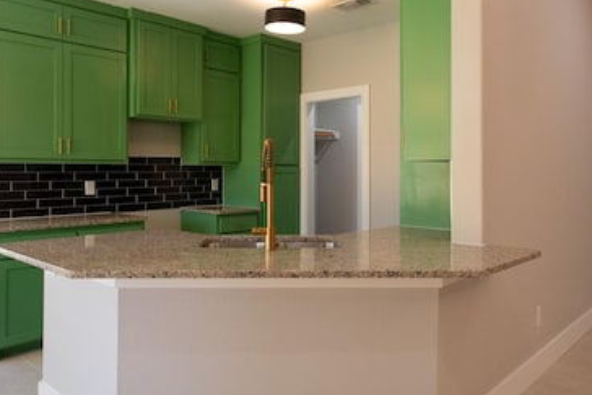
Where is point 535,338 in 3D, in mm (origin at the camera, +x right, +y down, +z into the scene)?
(1391, 815, 2990)

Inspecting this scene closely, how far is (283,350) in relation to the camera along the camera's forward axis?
208cm

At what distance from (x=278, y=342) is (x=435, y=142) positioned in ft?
4.07

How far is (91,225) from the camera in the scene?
3.65m

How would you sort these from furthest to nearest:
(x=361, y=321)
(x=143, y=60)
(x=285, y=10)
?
(x=143, y=60), (x=285, y=10), (x=361, y=321)

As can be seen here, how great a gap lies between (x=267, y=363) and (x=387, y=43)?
333 cm

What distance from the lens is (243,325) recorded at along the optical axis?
2.07m

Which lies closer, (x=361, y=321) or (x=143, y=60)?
(x=361, y=321)

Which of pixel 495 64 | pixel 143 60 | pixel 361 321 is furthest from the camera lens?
pixel 143 60

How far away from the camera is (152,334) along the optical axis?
80.8 inches

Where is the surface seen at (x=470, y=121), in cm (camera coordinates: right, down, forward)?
(83, -36, 239)

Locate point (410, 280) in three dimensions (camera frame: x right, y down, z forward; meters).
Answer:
(0.42, 0.30, 1.86)

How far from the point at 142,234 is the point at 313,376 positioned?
45.2 inches

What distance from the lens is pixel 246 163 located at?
514cm

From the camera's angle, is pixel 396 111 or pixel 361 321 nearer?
pixel 361 321

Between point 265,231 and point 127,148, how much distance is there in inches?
93.3

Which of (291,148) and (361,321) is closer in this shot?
(361,321)

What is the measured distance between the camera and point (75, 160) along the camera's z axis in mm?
3895

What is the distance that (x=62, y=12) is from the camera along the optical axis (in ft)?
12.2

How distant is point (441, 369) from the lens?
2116mm

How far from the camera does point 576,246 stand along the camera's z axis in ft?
11.8

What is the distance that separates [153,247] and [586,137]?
3.25m

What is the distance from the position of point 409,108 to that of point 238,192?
9.54 ft
